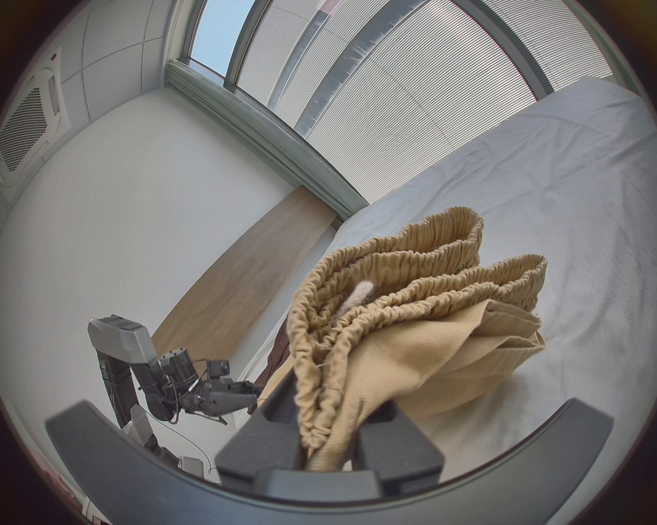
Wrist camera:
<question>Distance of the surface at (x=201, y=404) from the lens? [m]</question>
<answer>0.200 m</answer>
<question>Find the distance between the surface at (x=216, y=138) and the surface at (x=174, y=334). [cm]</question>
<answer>147.9 cm</answer>
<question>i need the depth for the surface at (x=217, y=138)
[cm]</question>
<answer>113.7 cm</answer>
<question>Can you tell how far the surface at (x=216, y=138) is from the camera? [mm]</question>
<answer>1131 mm</answer>
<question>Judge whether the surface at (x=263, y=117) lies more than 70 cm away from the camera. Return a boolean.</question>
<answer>true</answer>
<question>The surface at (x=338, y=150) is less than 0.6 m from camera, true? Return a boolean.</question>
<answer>false</answer>
